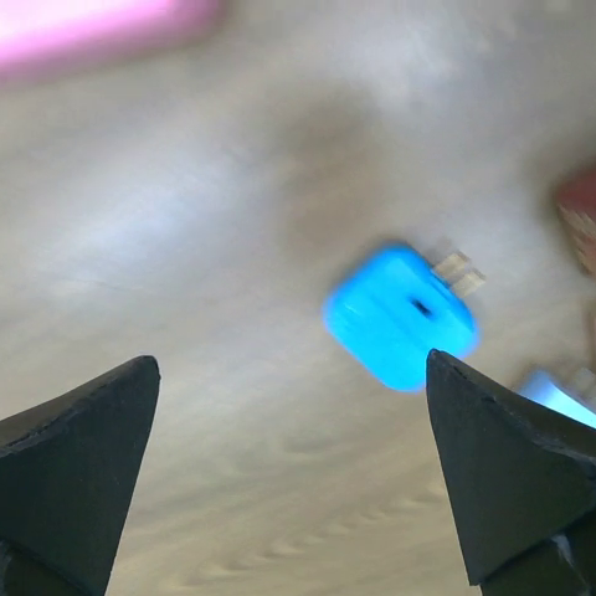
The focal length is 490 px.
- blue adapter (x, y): 404,317
